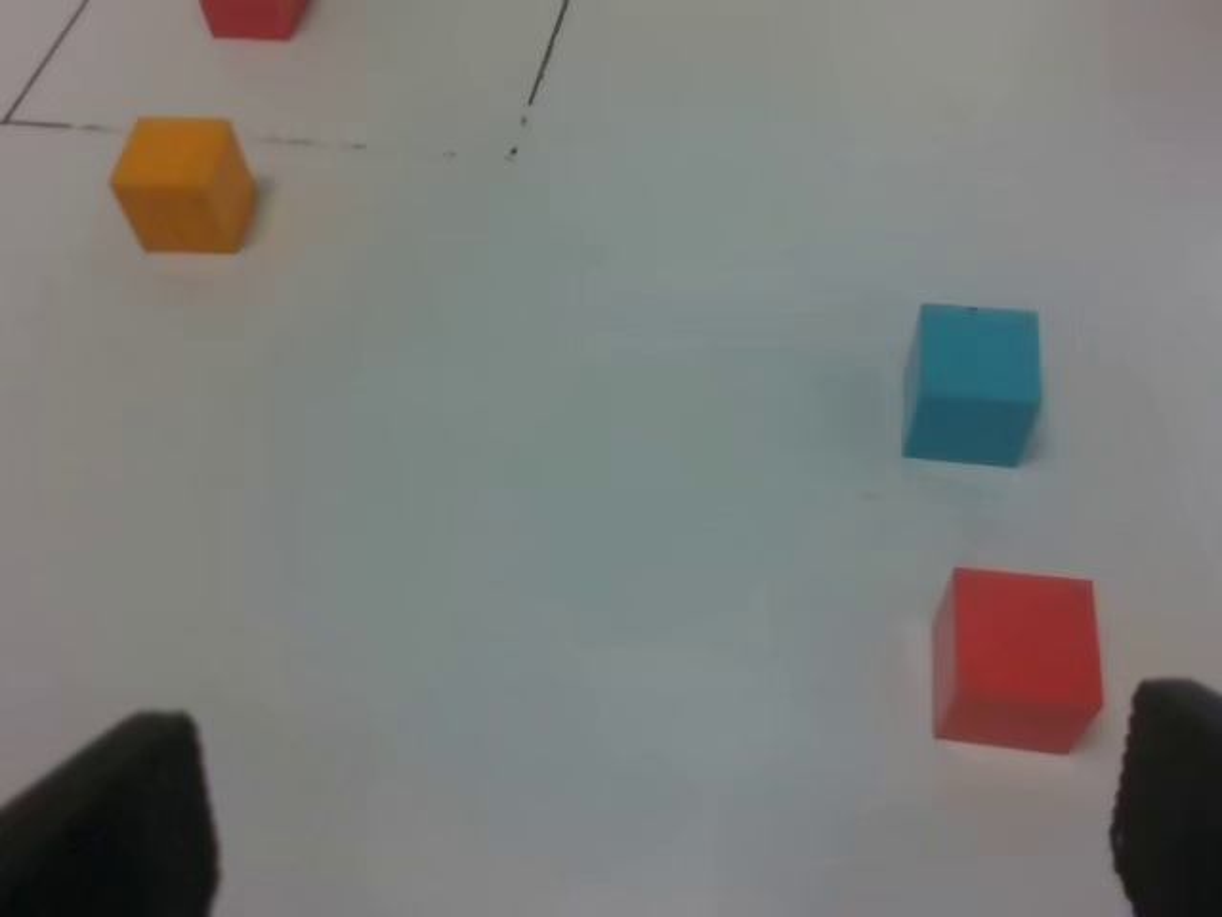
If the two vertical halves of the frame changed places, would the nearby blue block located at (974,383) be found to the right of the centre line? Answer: No.
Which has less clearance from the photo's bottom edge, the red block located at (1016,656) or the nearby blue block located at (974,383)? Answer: The red block.
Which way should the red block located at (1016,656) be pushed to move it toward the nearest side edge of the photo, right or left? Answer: Right.
